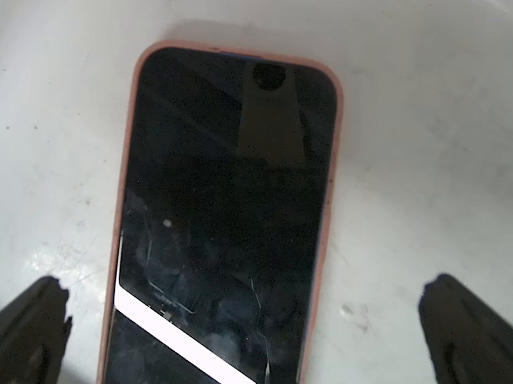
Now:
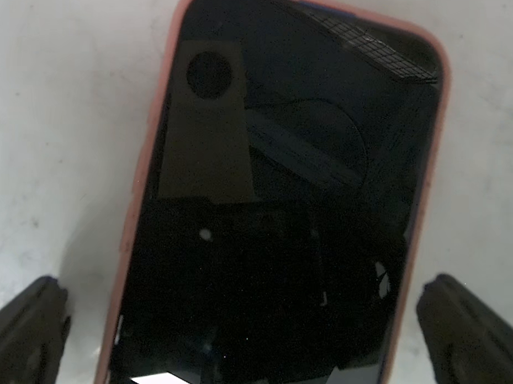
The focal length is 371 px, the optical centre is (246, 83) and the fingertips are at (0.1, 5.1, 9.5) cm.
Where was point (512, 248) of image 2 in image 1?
[453, 254]
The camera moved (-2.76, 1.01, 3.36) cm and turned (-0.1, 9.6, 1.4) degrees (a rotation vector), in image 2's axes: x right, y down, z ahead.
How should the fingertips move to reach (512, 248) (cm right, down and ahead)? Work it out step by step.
Match in image 1: (453, 254)
Lens distortion: small
Corrected for the turn = (453, 254) rotated by (0.1, -9.6, -1.4) degrees = (381, 237)
Parallax in x = 381 - 512 = -131 px
Pixels from centre = 381 - 246 = 135 px
Depth = (focal length · move right - pixels from centre · move ahead) / parallax = (371 · (-2.76) - 135 · 3.36) / (-131) = (-1023.96 - 453.6) / (-131) = -1477.56 / (-131) = 11.3 cm
Right of the camera ≈ 8.2 cm
Down from the camera ≈ 4.6 cm
Offset = (right, down, depth) - fingertips = (8.2, 4.6, 11.3) - (0.1, 5.1, 9.5) = (8.1, -0.5, 1.8) cm
Between the fingers? no
